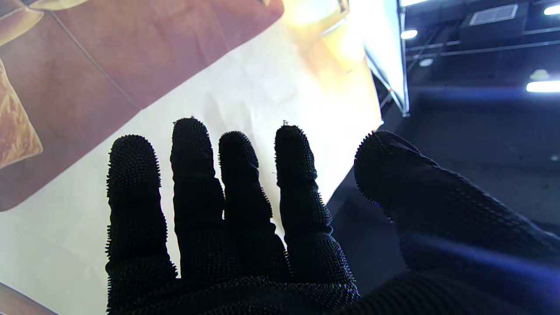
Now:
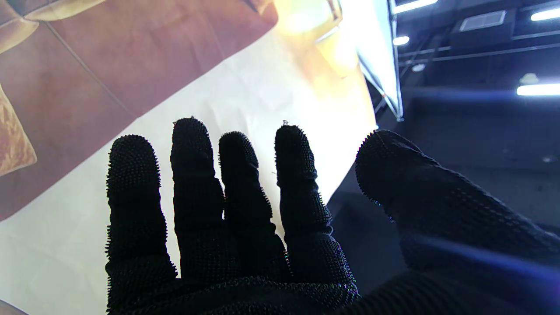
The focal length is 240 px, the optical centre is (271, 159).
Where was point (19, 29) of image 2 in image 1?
[23, 18]
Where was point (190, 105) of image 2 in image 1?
[194, 97]
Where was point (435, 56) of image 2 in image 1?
[443, 51]
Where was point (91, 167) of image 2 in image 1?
[96, 156]
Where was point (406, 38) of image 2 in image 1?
[414, 32]
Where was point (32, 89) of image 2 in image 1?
[37, 79]
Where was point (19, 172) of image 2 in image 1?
[24, 162]
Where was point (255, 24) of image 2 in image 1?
[261, 15]
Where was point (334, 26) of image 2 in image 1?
[341, 18]
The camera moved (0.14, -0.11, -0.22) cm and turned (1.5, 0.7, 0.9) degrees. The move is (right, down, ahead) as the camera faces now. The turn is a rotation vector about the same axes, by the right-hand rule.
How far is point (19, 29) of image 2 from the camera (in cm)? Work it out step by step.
In image 1: (23, 18)
Lens distortion: too large to triangulate
Estimated depth ≈ 50.9 cm
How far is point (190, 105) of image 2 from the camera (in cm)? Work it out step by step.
In image 1: (194, 97)
Lens distortion: small
Without the rotation = (194, 97) rotated by (-1.5, -0.7, -0.9) degrees = (190, 105)
Shift in x = 190 - 190 = 0 px, too small to triangulate
Estimated depth ≈ 79.9 cm
